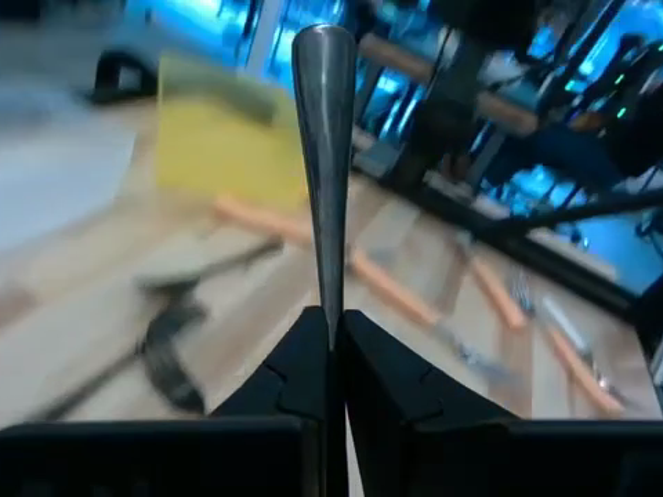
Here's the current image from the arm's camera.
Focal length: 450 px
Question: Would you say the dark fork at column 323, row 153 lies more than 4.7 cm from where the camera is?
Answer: yep

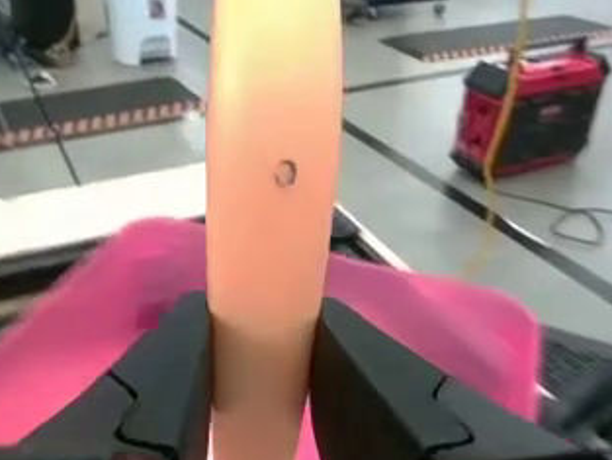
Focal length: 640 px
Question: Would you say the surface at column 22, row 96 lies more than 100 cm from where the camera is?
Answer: yep

